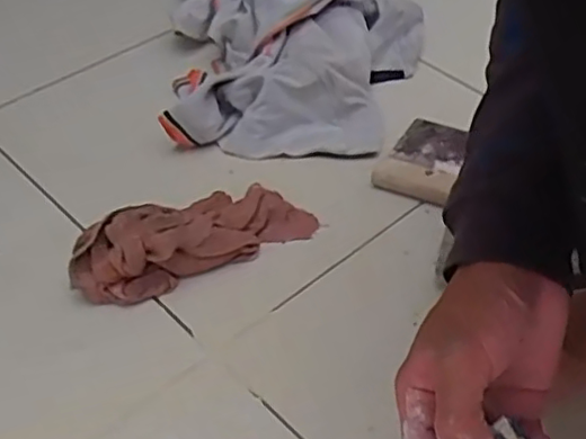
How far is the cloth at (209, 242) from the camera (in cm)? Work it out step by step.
Endpoints: (70, 284), (290, 202)
True size ~ 19.2 cm
Size in pixels = sqrt((290 - 70)**2 + (284 - 202)**2) = 235 px
Focal length ~ 680 px
Depth = focal length * true size / size in pixels = 680 * 19.2 / 235 = 55.6 cm
